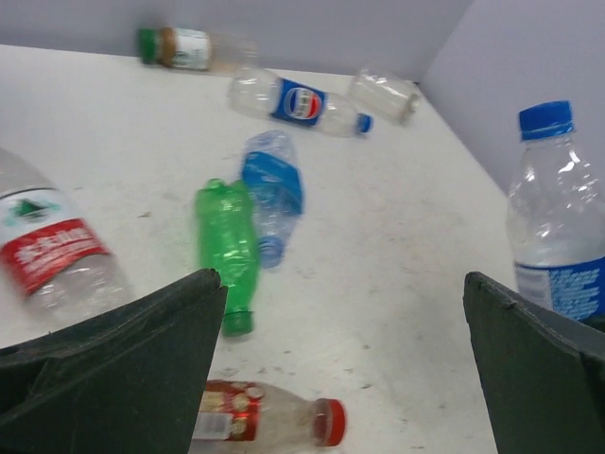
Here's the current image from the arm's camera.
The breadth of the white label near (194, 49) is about 4.7cm.
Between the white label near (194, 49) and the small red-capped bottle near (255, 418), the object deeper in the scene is the white label.
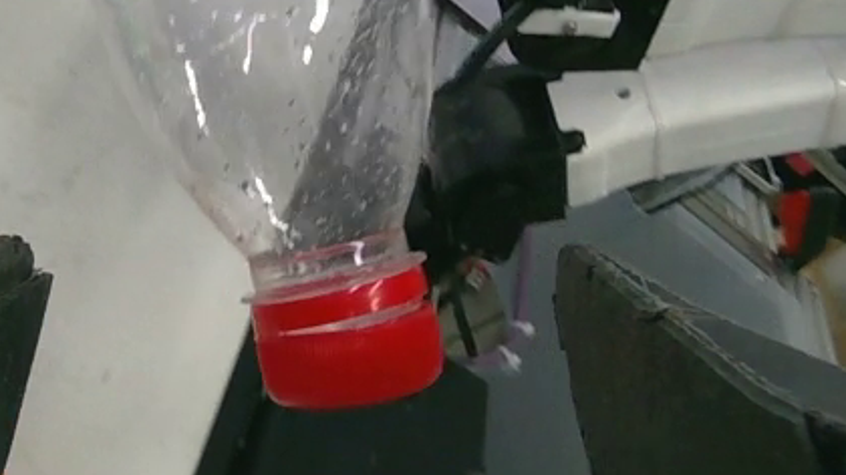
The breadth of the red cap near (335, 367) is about 1.9cm.
